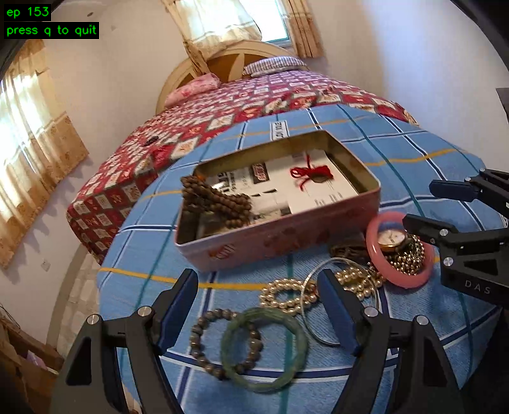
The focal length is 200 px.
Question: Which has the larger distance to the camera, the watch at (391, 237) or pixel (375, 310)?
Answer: The watch at (391, 237)

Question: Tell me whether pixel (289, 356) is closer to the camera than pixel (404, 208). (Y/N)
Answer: Y

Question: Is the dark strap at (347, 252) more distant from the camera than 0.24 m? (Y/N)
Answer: N

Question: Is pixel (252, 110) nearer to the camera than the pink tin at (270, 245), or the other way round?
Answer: The pink tin at (270, 245)

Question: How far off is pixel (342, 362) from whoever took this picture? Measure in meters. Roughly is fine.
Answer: 0.10 m

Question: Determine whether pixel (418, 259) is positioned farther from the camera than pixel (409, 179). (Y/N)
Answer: N

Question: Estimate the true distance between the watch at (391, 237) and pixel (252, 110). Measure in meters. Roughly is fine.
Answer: 0.55 m

